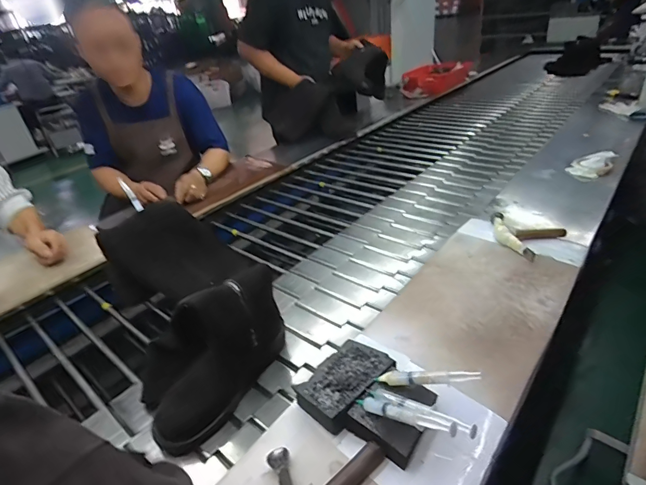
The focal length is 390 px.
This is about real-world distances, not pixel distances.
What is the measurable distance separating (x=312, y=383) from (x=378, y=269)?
417 mm

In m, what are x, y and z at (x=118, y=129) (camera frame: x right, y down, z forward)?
(-0.726, -0.401, 1.395)

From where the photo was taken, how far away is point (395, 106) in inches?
87.27

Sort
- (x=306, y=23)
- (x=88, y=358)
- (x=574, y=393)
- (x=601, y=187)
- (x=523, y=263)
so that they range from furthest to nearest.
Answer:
(x=306, y=23) > (x=574, y=393) > (x=601, y=187) > (x=88, y=358) > (x=523, y=263)

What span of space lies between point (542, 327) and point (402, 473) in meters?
0.338

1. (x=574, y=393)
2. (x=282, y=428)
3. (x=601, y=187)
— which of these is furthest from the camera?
(x=574, y=393)

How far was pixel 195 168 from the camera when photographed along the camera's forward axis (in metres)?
1.285

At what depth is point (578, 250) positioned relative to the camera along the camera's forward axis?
81.1 cm

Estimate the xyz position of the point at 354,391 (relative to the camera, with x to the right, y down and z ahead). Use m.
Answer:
(0.042, 0.201, 0.531)

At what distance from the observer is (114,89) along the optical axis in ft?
4.301

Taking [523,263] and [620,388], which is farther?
[620,388]

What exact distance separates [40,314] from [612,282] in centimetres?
178.2

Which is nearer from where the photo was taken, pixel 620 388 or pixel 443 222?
pixel 443 222

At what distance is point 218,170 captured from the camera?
1.399 m

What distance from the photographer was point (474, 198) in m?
1.155

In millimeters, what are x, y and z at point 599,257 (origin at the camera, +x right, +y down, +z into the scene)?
(977, 54, 1389)

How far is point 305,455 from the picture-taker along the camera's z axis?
49.8 cm

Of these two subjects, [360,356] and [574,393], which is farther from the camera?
[574,393]

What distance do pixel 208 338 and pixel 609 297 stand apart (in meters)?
1.472

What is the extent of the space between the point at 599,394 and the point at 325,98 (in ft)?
5.105

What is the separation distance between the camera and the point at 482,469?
468 mm

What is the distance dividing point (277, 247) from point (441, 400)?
2.054 ft

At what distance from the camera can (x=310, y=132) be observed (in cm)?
183.0
